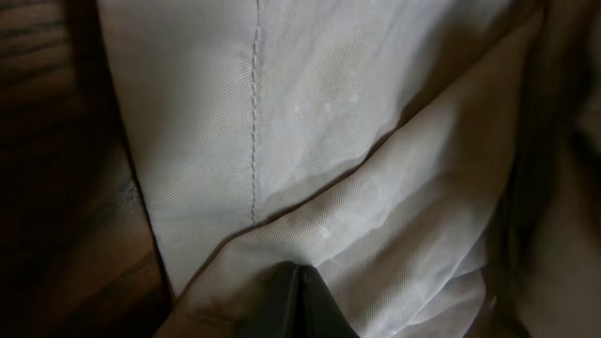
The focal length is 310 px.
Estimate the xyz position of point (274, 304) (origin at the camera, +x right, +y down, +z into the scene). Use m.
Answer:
(-0.006, 0.029, 0.066)

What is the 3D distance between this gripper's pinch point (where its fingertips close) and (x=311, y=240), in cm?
1.2

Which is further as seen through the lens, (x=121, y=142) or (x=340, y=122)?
(x=340, y=122)

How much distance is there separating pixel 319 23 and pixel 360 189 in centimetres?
5.6

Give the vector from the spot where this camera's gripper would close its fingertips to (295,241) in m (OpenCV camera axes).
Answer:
(-0.001, -0.011, 0.002)

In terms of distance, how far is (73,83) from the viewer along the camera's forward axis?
63mm

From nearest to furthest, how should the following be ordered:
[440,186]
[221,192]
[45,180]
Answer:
[45,180] → [221,192] → [440,186]

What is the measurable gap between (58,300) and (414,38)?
13.6 centimetres

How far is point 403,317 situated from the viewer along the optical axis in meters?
0.12

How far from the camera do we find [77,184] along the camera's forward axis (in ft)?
0.22

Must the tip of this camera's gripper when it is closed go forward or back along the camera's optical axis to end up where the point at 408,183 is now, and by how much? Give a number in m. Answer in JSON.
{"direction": "forward", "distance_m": 0.028}

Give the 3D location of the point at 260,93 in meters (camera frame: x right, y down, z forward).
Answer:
(-0.011, -0.021, 0.085)

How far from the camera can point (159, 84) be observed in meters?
0.07

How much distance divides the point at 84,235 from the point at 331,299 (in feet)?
0.19

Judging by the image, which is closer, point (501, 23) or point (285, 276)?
point (285, 276)

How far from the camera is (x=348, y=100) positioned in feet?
0.34

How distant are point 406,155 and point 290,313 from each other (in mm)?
78

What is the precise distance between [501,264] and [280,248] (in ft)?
0.43

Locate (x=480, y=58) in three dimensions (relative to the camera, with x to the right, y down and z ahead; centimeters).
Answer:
(8.2, -5.1, 13.8)

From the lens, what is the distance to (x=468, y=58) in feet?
0.44

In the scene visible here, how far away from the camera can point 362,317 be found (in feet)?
0.37

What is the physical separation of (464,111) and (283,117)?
8.6 cm

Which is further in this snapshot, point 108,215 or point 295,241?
point 295,241

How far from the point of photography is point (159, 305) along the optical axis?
0.09 meters

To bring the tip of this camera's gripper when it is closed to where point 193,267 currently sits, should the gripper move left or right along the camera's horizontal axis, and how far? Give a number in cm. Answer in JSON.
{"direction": "left", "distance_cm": 3.0}

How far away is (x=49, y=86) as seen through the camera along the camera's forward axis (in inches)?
2.39

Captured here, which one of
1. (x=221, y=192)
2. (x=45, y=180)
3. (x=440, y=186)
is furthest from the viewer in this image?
(x=440, y=186)
